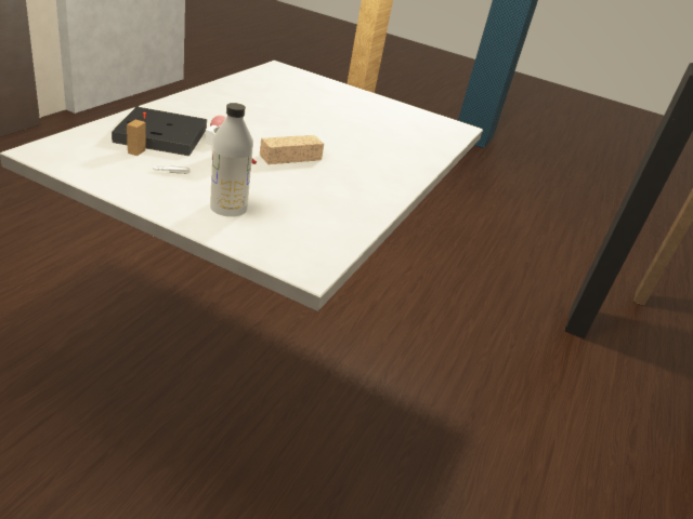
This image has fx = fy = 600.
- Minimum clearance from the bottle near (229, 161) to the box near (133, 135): 8.2 inches
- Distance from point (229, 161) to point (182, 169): 7.4 inches
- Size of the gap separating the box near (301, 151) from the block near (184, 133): 5.1 inches
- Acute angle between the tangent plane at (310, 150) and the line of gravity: 1°
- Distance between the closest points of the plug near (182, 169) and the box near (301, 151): 6.4 inches
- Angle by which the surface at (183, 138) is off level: 2°
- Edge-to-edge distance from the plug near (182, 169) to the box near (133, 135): 2.5 inches
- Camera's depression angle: 33°
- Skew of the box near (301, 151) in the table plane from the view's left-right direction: 30°
